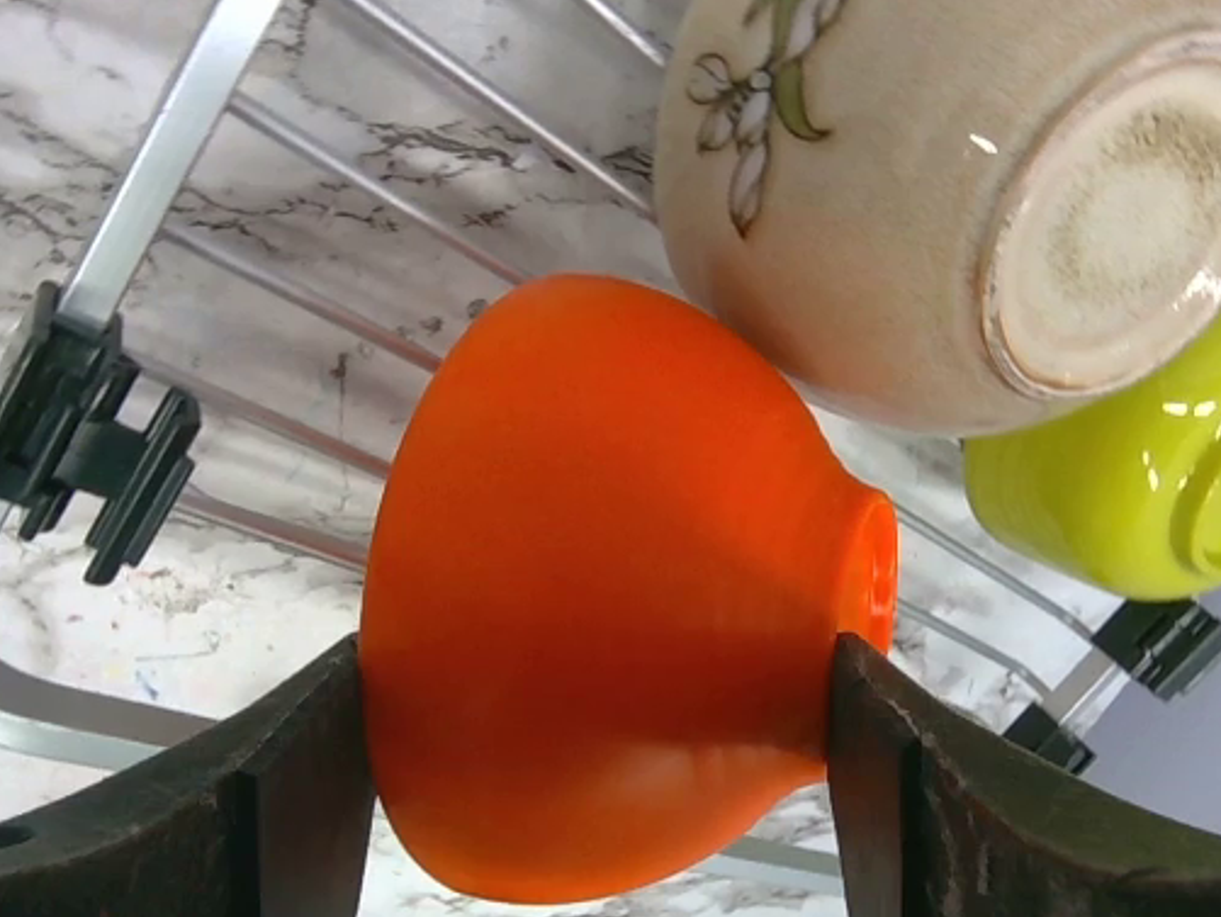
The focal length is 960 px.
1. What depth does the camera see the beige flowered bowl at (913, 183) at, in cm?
14.0 centimeters.
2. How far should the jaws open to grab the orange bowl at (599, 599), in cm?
6.8 centimeters.
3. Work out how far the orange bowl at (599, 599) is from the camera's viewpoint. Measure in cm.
12.2 centimeters.
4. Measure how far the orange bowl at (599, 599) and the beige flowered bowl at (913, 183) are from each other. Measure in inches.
3.0 inches.
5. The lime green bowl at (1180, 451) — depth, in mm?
215 millimeters.
